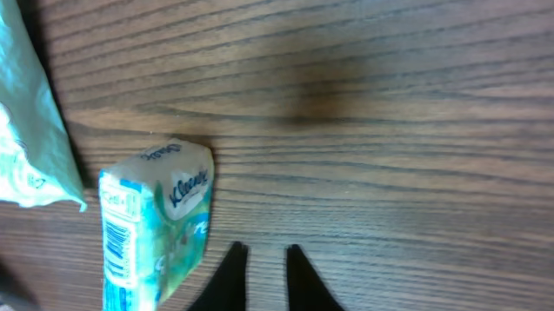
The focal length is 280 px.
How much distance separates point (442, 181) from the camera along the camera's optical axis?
0.432 ft

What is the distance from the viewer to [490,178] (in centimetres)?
12.7

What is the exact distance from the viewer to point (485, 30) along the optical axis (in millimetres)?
111

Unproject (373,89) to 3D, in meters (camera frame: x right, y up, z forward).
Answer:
(0.043, 0.029, 0.125)

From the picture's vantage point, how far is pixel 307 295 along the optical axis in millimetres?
61

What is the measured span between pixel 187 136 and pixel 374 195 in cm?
10.0

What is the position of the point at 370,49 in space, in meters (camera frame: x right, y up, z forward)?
(0.040, 0.046, 0.120)

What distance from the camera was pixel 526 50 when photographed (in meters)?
0.110

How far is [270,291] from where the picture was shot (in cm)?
17.0

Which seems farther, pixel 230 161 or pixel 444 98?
pixel 230 161

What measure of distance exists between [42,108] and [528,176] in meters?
0.239

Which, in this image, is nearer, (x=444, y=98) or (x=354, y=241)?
(x=444, y=98)

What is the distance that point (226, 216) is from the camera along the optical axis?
0.523 feet

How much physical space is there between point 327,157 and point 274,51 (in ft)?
0.183

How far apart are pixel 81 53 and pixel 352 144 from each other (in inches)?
5.79

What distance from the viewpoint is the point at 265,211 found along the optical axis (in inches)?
6.04

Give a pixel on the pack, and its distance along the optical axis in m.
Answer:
[156, 226], 0.108 m

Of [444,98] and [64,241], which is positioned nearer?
[444,98]
